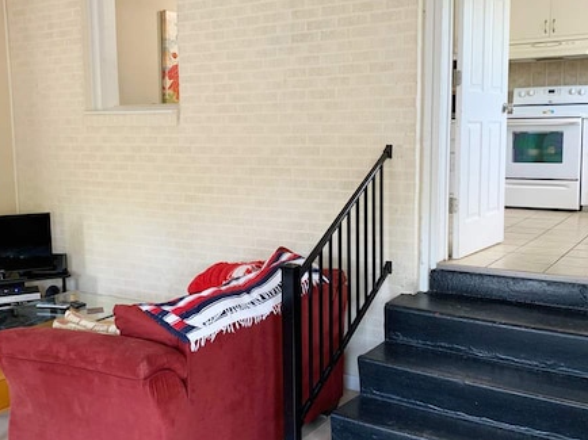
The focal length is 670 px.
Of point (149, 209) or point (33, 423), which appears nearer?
point (33, 423)

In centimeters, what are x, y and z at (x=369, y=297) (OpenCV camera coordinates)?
(38, 39, 339)

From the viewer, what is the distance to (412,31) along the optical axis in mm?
3398

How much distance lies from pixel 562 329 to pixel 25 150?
412 centimetres

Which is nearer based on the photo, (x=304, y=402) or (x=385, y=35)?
(x=304, y=402)

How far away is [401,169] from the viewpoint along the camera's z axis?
3502 millimetres

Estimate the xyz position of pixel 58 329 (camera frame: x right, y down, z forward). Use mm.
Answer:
(-945, 441, 2661)

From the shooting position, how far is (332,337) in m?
3.17

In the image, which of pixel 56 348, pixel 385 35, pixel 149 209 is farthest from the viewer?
pixel 149 209

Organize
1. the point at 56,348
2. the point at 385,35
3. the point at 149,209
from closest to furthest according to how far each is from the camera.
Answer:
the point at 56,348 → the point at 385,35 → the point at 149,209

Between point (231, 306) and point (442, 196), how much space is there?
1.44 m

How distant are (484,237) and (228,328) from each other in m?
2.05

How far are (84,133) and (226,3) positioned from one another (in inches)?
61.0

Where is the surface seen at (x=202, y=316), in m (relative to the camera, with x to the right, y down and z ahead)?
(-0.34, 0.36, 2.49)

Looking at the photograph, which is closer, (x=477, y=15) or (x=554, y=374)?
(x=554, y=374)

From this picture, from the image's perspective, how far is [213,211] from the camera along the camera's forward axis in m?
4.27

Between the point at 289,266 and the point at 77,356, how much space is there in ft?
2.89

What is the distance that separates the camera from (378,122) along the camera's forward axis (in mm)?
3550

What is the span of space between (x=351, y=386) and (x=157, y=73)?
3.21 m

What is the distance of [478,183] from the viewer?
397cm

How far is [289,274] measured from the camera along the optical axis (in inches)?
107

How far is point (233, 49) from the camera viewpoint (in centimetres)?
402

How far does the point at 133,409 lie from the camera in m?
2.38
